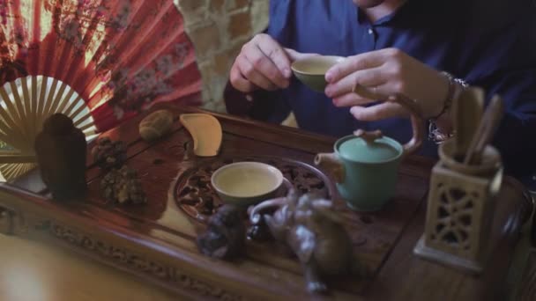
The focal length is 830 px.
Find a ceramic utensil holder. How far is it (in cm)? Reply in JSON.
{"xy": [461, 210], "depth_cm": 73.9}
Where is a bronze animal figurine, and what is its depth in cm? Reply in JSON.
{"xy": [310, 236], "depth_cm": 74.5}
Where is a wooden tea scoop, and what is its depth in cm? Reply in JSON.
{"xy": [466, 119], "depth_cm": 71.7}
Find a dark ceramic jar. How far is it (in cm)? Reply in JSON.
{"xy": [62, 157], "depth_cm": 85.3}
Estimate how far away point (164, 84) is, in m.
1.240
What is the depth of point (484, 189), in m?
0.717
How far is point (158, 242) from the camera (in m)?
0.796
